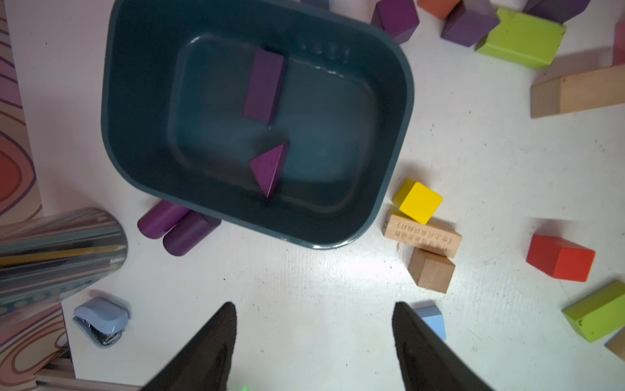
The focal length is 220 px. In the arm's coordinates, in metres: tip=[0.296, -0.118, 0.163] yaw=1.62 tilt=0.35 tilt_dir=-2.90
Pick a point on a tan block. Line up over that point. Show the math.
Tan block: pixel (439, 240)
Where the gripper would land: (321, 243)
Error right in the image ≈ 0.119 m
Error up in the image ≈ -0.013 m
Image right, in the arm's axes = (cos(yaw), sin(yaw)) = (cos(1.62), sin(1.62)) = (-0.049, 0.999)
Image up, in the arm's axes = (-sin(yaw), cos(yaw)) = (-0.999, -0.049)
Move = error right × image right + error up × image up = 0.119 × (-0.049, 0.999) + (-0.013) × (-0.999, -0.049) = (0.007, 0.120) m
Target = tip + move = (0.296, -0.118) + (0.007, 0.120) = (0.303, 0.002) m
Distance to move = √(0.007² + 0.120²) = 0.120 m
Lined up before moving (within 0.02 m)? 0.120 ≥ 0.02, so no
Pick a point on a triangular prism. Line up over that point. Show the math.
Triangular prism: pixel (265, 165)
Where the gripper would land: (321, 243)
Error right in the image ≈ -0.055 m
Error up in the image ≈ 0.060 m
Image right, in the arm's axes = (cos(yaw), sin(yaw)) = (cos(1.62), sin(1.62)) = (-0.049, 0.999)
Image up, in the arm's axes = (-sin(yaw), cos(yaw)) = (-0.999, -0.049)
Move = error right × image right + error up × image up = -0.055 × (-0.049, 0.999) + 0.060 × (-0.999, -0.049) = (-0.057, -0.058) m
Target = tip + move = (0.296, -0.118) + (-0.057, -0.058) = (0.239, -0.176) m
Distance to move = √((-0.057)² + (-0.058)²) = 0.081 m
Lined up before moving (within 0.02 m)? 0.081 ≥ 0.02, so no
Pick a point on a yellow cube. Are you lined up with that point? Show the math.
Yellow cube: pixel (417, 201)
Where the gripper would land: (321, 243)
Error right in the image ≈ 0.088 m
Error up in the image ≈ 0.028 m
Image right, in the arm's axes = (cos(yaw), sin(yaw)) = (cos(1.62), sin(1.62)) = (-0.049, 0.999)
Image up, in the arm's axes = (-sin(yaw), cos(yaw)) = (-0.999, -0.049)
Move = error right × image right + error up × image up = 0.088 × (-0.049, 0.999) + 0.028 × (-0.999, -0.049) = (-0.032, 0.087) m
Target = tip + move = (0.296, -0.118) + (-0.032, 0.087) = (0.264, -0.031) m
Distance to move = √((-0.032)² + 0.087²) = 0.093 m
Lined up (within 0.02 m)? 0.093 ≥ 0.02, so no
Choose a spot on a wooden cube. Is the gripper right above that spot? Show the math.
Wooden cube: pixel (430, 267)
Where the gripper would land: (321, 243)
Error right in the image ≈ 0.105 m
Error up in the image ≈ -0.033 m
Image right, in the arm's axes = (cos(yaw), sin(yaw)) = (cos(1.62), sin(1.62)) = (-0.049, 0.999)
Image up, in the arm's axes = (-sin(yaw), cos(yaw)) = (-0.999, -0.049)
Move = error right × image right + error up × image up = 0.105 × (-0.049, 0.999) + (-0.033) × (-0.999, -0.049) = (0.028, 0.107) m
Target = tip + move = (0.296, -0.118) + (0.028, 0.107) = (0.324, -0.011) m
Distance to move = √(0.028² + 0.107²) = 0.111 m
Lined up (within 0.02 m)? 0.111 ≥ 0.02, so no
